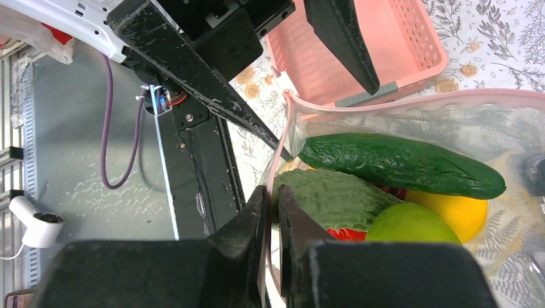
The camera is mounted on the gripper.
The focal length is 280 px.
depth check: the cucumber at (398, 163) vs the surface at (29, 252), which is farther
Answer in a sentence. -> The surface at (29, 252) is the farther one.
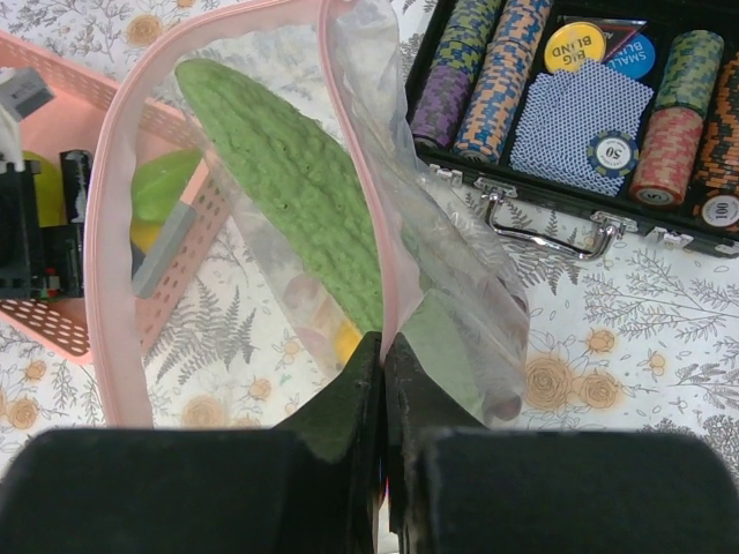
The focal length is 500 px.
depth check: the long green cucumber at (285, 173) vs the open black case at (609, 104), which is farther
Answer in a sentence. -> The open black case is the farther one.
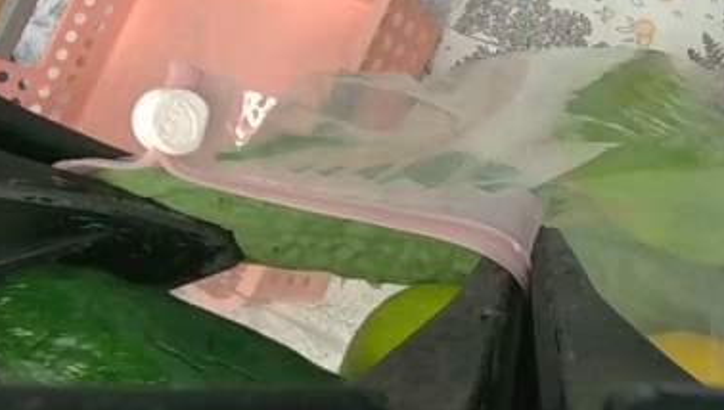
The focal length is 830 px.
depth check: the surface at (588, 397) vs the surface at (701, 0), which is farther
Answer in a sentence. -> The surface at (701, 0) is the farther one.
